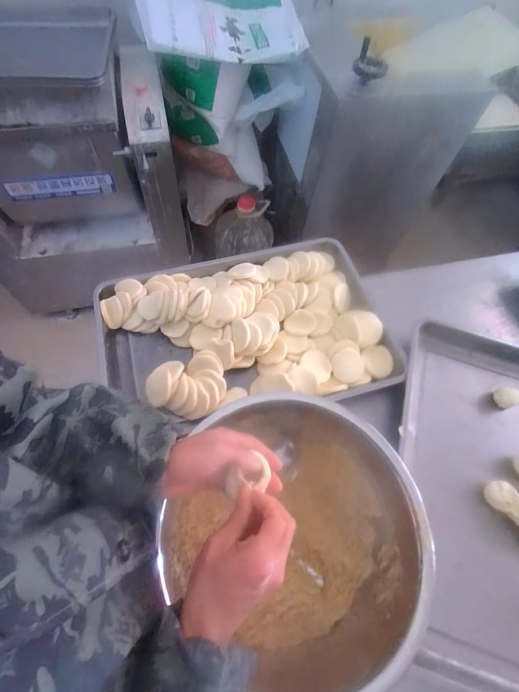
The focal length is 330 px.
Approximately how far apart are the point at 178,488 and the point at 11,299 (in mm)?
2077

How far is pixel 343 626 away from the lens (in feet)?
1.62

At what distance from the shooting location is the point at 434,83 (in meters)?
0.99

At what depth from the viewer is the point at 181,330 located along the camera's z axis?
0.70 meters

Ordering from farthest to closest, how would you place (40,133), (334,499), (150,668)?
1. (40,133)
2. (334,499)
3. (150,668)

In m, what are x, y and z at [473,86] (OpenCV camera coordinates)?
(0.653, -0.795, 1.006)

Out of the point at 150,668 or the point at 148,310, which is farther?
the point at 148,310

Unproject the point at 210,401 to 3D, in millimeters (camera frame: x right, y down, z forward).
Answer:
(-95, 104, 627)

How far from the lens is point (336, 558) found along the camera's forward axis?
553 mm

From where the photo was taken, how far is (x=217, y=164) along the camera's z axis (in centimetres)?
144.2

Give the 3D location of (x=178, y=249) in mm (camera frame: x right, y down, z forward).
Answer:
(-347, -413, 1373)

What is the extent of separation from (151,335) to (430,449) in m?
0.64

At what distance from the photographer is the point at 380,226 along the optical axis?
1.60 metres

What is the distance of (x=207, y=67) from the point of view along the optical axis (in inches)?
43.10

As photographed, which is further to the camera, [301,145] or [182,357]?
[301,145]

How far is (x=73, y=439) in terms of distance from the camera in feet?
1.07

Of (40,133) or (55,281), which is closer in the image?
(40,133)

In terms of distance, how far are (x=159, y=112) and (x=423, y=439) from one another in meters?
1.18

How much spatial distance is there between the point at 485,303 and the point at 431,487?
1.598ft

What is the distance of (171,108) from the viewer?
4.256 feet

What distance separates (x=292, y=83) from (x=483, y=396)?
4.203 feet

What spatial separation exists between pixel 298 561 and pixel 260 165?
1.65m

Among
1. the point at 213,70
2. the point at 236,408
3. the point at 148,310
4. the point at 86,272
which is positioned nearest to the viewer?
the point at 236,408
